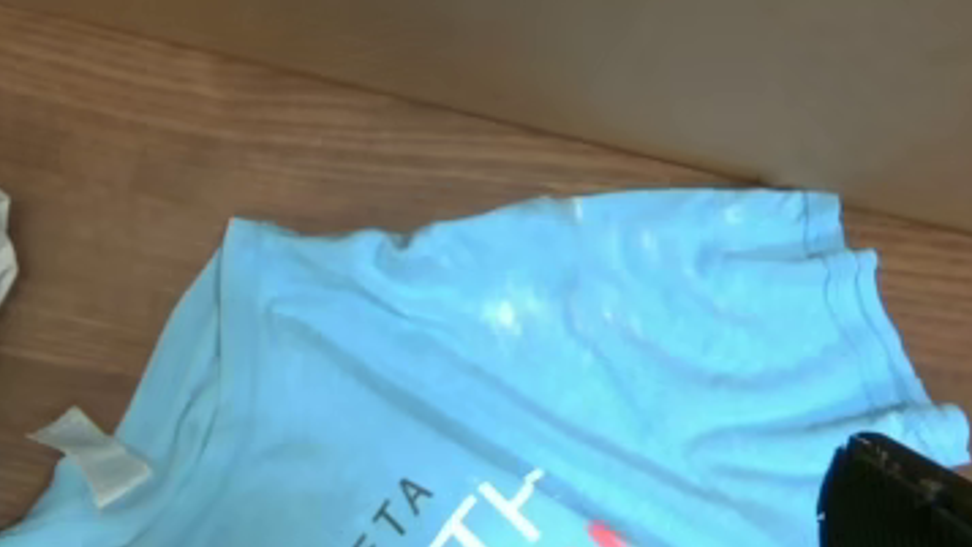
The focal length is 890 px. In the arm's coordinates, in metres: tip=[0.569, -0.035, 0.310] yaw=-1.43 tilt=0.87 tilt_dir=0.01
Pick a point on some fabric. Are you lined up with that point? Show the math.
Fabric: pixel (491, 423)
Where the gripper would land if lowered straight down: (294, 508)
Gap right in the image ~ 0.088 m
Gap up in the image ~ 0.037 m
Image right, in the arm's axes = (cos(yaw), sin(yaw)) = (cos(-1.43), sin(-1.43)) = (0.140, -0.990)
Image up, in the arm's axes = (-sin(yaw), cos(yaw)) = (0.990, 0.140)
Move = gap right * image right + gap up * image up = 0.088 * (0.140, -0.990) + 0.037 * (0.990, 0.140) = (0.049, -0.082) m
Goal = tip + move = (0.569, -0.035) + (0.049, -0.082) = (0.618, -0.117) m
Distance to move = sqrt(0.049**2 + (-0.082)**2) = 0.096 m
Lined up (within 0.02 m)? 0.096 >= 0.02, so no
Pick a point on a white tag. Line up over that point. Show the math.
White tag: pixel (115, 472)
Where the gripper would land if lowered straight down: (294, 508)
Gap right in the image ~ -0.076 m
Gap up in the image ~ 0.013 m
Image right, in the arm's axes = (cos(yaw), sin(yaw)) = (cos(-1.43), sin(-1.43)) = (0.140, -0.990)
Image up, in the arm's axes = (-sin(yaw), cos(yaw)) = (0.990, 0.140)
Move = gap right * image right + gap up * image up = -0.076 * (0.140, -0.990) + 0.013 * (0.990, 0.140) = (0.002, 0.077) m
Goal = tip + move = (0.569, -0.035) + (0.002, 0.077) = (0.571, 0.042) m
Distance to move = sqrt(0.002**2 + 0.077**2) = 0.077 m
Lined up before moving (within 0.02 m)? 0.077 >= 0.02, so no
